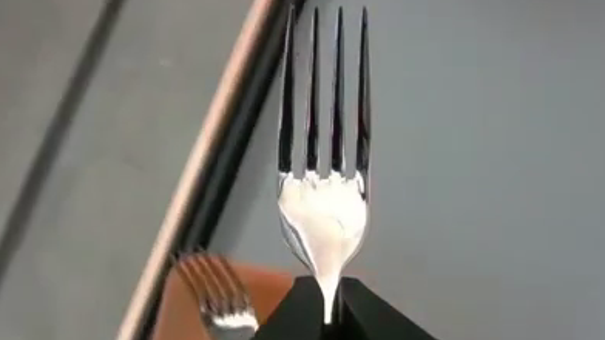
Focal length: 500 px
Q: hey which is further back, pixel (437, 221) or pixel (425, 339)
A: pixel (437, 221)
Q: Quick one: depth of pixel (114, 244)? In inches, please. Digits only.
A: 54.5
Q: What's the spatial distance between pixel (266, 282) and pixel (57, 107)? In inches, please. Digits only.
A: 60.8
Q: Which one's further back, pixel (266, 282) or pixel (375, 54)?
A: pixel (375, 54)
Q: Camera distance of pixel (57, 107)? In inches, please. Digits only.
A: 62.5
